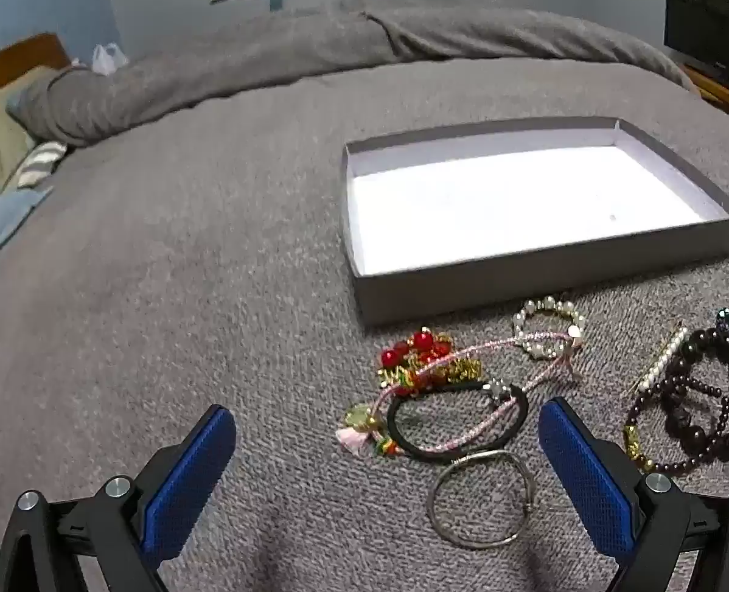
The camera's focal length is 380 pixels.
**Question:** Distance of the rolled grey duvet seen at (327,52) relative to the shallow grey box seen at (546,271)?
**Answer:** about 724 millimetres

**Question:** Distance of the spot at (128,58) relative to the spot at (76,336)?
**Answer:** about 2448 millimetres

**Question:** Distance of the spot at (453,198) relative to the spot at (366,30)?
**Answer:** about 620 millimetres

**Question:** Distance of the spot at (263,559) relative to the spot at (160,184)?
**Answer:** about 462 millimetres

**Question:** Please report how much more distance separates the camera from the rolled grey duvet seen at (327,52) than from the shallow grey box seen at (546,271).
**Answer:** about 492 millimetres

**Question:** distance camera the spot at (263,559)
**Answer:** about 131 millimetres

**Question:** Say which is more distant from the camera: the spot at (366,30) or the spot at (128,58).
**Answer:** the spot at (128,58)

